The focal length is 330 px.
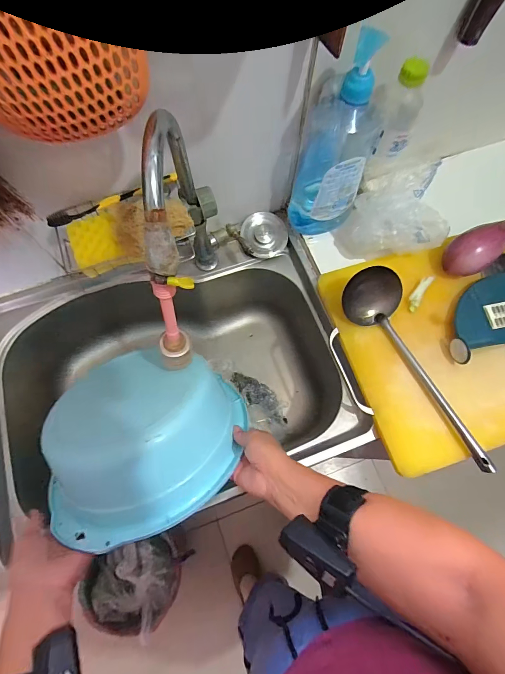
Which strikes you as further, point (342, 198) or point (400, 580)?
point (342, 198)

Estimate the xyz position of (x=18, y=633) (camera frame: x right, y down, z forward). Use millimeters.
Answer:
(-221, 280, 316)

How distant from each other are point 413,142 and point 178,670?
1505 millimetres

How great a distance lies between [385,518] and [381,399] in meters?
0.20

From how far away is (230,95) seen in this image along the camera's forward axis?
0.39m

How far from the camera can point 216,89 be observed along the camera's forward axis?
0.38 meters

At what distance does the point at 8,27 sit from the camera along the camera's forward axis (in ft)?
0.68

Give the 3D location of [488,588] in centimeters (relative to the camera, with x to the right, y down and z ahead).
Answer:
(17.0, 18.1, 24.0)

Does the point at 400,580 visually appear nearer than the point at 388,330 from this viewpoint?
Yes

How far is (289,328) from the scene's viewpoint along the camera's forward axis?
695 millimetres

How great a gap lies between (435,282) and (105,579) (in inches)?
42.48

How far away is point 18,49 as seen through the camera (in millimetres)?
218

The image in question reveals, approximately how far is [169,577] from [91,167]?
98.6 cm

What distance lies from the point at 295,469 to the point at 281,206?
460mm

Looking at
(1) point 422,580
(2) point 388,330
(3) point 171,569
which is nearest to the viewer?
(1) point 422,580

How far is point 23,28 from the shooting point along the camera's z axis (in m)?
0.21

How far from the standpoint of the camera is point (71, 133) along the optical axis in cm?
28.1

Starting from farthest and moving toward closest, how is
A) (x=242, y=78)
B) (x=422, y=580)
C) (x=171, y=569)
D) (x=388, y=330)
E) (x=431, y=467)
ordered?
(x=171, y=569) → (x=388, y=330) → (x=431, y=467) → (x=242, y=78) → (x=422, y=580)

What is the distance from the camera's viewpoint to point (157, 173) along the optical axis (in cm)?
27.8

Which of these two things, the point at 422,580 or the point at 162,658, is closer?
the point at 422,580

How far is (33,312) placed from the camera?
0.57 metres

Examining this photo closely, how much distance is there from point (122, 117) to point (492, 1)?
44.0cm

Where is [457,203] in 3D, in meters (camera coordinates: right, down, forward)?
(0.458, -0.297, 0.747)
